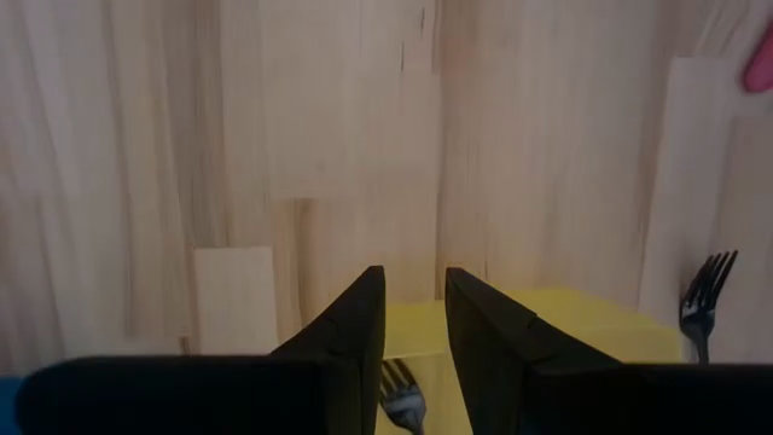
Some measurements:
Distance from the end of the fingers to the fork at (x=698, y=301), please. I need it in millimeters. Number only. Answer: 247
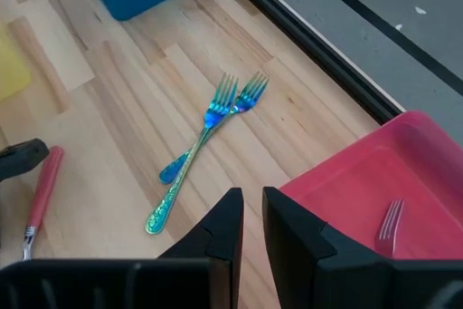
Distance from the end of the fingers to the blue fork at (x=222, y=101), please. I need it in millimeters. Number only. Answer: 275
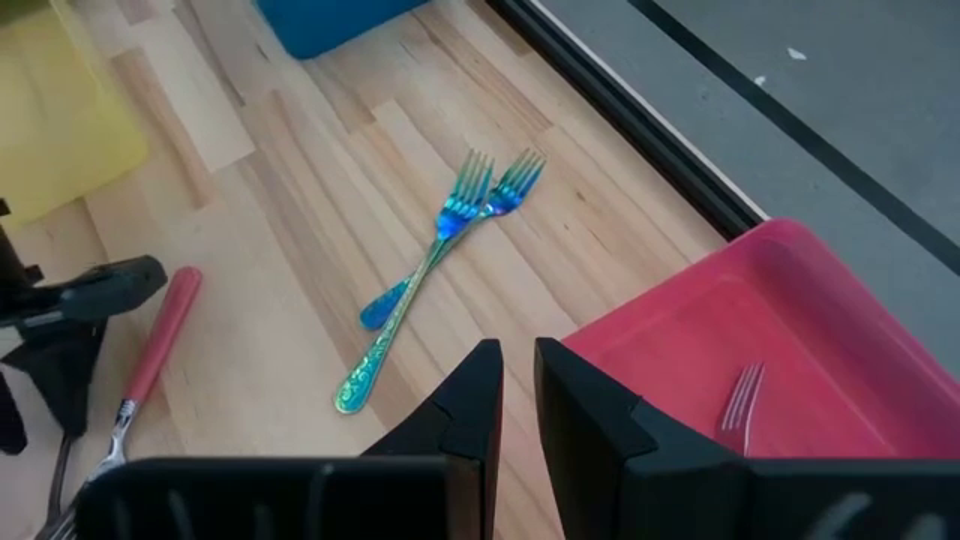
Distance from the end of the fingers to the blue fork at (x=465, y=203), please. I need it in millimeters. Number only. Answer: 271
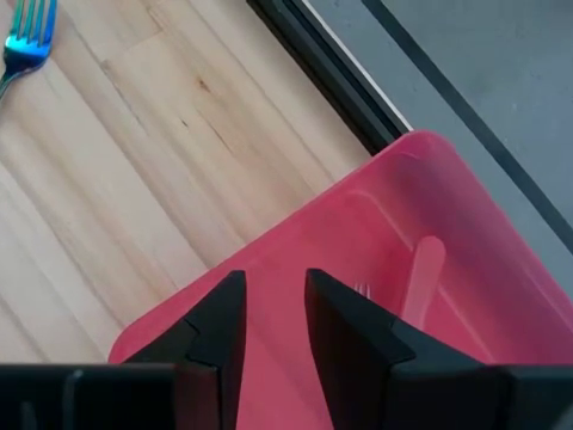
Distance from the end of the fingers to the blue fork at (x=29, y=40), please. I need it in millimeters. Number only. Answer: 213
